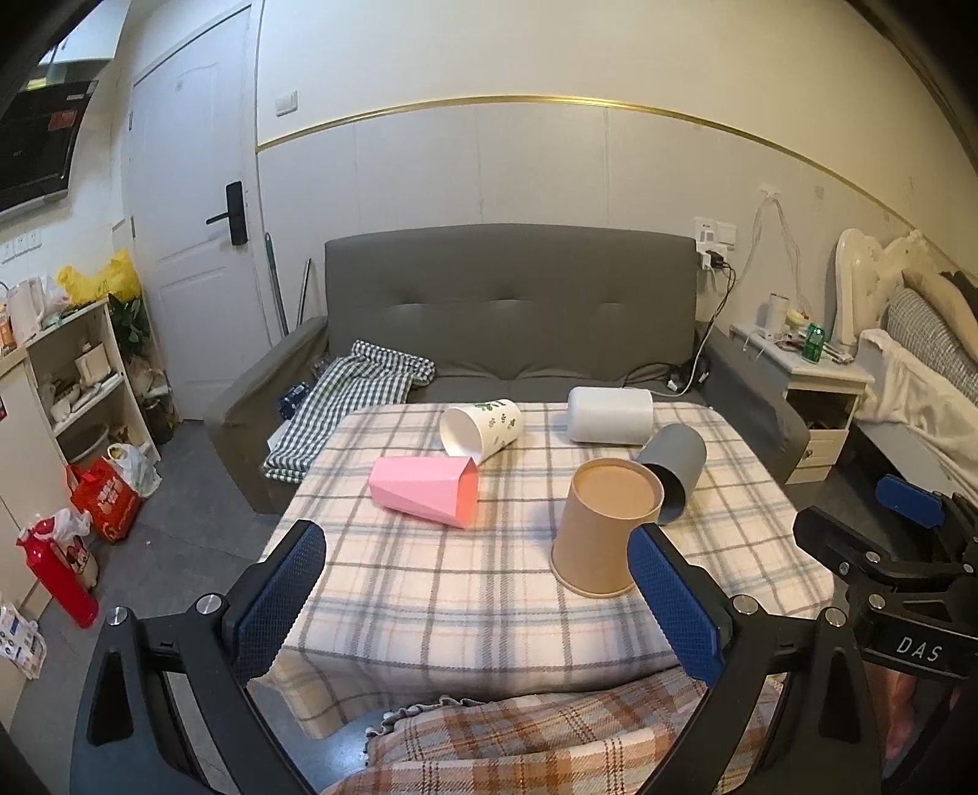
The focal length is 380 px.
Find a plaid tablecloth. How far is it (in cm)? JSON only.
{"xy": [428, 581], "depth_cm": 29.7}
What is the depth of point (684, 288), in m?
0.951
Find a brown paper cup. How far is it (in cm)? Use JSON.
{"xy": [602, 529], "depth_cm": 24.5}
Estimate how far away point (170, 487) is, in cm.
116.9
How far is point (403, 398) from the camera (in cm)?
93.4
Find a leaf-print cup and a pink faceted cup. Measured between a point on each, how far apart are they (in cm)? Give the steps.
Leaf-print cup: pixel (480, 427), depth ≈ 39.9 cm
Pink faceted cup: pixel (425, 490), depth ≈ 33.2 cm
Offset in the image plane ≈ 7.4 cm
Depth offset = 39.9 - 33.2 = 6.7 cm
Total distance = √(offset in the image plane² + depth offset²) = √(7.4² + 6.7²) = 10.0 cm
